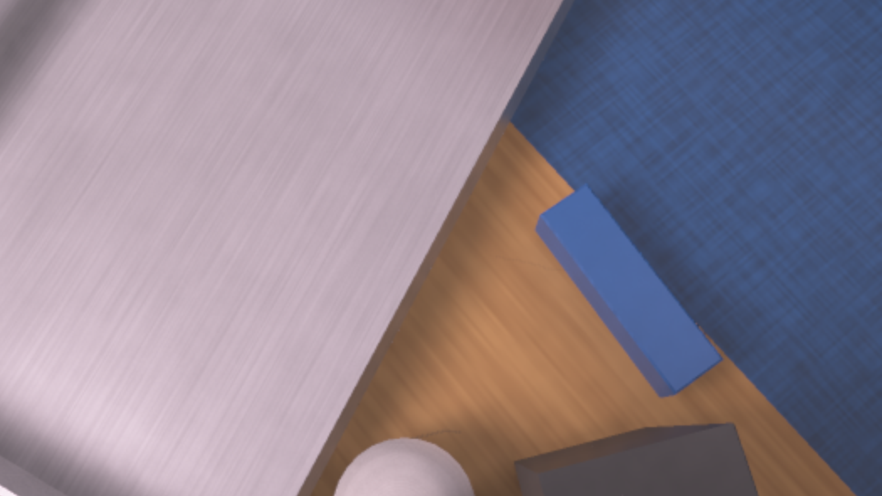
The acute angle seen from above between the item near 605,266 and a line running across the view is 56°.
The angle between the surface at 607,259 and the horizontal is 0°.
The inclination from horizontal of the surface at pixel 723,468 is 0°.
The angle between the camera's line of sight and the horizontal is 77°.
